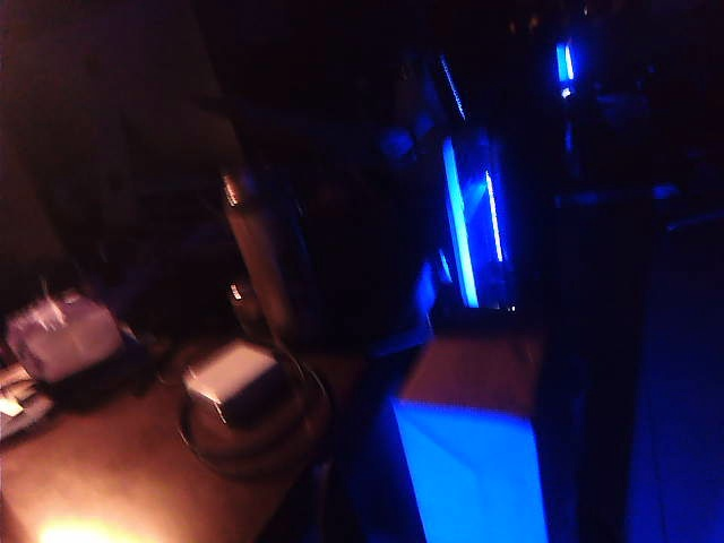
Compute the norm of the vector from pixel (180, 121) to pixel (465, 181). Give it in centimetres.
about 70.4cm
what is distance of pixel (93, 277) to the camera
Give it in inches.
about 36.0in
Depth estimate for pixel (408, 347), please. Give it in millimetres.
about 582mm
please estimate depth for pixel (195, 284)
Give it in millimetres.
about 902mm
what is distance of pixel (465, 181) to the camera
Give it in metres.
about 0.766m
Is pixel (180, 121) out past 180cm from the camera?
nope
